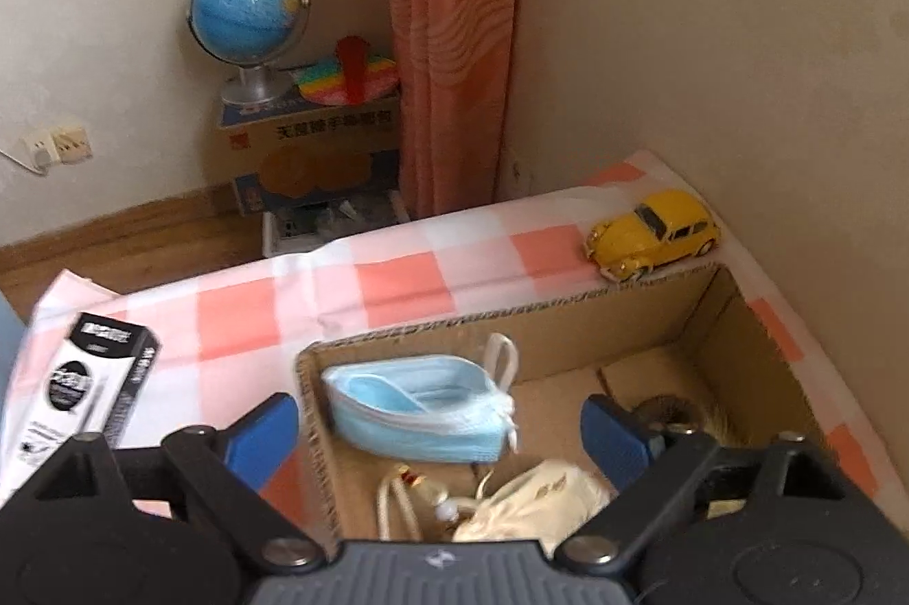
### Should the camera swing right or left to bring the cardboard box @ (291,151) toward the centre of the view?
left

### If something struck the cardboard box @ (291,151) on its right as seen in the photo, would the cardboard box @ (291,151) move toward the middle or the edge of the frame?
the edge

